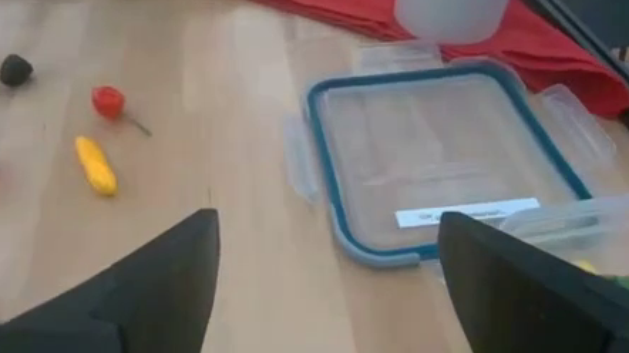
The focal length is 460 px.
(1) gripper has to go right for the blue-rimmed lid? Yes or no?
Solution: yes
(2) Distance from the jaw tips to the blue-rimmed lid along the approach axis? Report lengths in metres.
Solution: about 0.224 m
